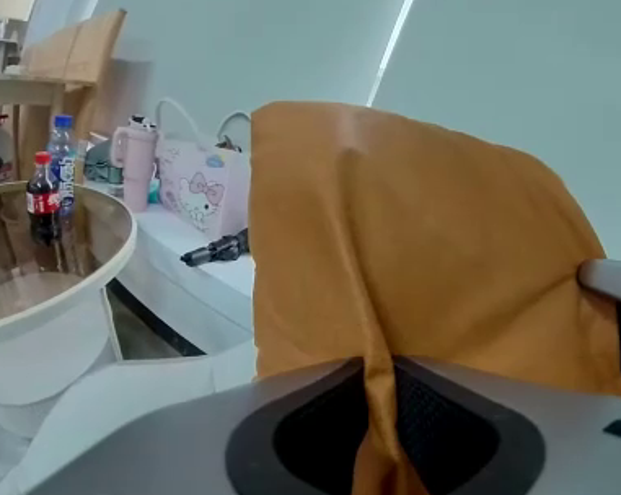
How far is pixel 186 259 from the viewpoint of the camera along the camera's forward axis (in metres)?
0.542

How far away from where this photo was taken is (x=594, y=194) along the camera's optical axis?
0.311 meters

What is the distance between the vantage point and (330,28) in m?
0.500

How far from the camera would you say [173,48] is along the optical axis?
2.368 feet

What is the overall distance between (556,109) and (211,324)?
95.5 cm

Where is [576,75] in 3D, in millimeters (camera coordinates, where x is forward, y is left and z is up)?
(261, -543, 384)

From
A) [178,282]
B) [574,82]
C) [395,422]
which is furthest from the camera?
[178,282]

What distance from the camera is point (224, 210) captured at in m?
0.656

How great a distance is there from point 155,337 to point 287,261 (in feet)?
2.776

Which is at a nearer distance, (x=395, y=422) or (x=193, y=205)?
(x=395, y=422)

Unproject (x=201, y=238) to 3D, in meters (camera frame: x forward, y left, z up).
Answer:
(0.659, 0.293, 0.023)

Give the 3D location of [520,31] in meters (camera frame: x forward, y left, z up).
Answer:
(0.292, -0.417, 0.477)

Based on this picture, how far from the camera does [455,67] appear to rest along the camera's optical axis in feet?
1.258

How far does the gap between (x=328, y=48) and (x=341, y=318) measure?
67.4 centimetres

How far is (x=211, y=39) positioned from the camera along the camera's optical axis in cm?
65.5

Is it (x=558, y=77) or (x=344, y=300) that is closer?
(x=344, y=300)

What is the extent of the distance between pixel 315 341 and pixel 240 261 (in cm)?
53.6

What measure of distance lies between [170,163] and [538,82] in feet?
2.984

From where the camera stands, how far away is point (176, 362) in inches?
9.99

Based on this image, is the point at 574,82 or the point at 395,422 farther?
the point at 574,82

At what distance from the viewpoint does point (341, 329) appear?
0.361 feet

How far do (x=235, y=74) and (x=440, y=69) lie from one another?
0.586m

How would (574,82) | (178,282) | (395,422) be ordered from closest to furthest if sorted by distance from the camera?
(395,422) < (574,82) < (178,282)
